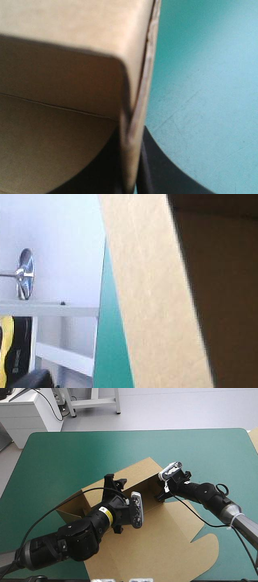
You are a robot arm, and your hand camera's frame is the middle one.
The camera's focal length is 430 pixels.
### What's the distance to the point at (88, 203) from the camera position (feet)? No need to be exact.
approximately 9 ft

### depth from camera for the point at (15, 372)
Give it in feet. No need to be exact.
approximately 9 ft

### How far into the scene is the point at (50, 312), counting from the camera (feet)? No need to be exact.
approximately 8 ft

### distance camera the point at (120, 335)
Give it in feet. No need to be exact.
approximately 2 ft

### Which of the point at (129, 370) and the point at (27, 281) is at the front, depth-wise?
the point at (129, 370)

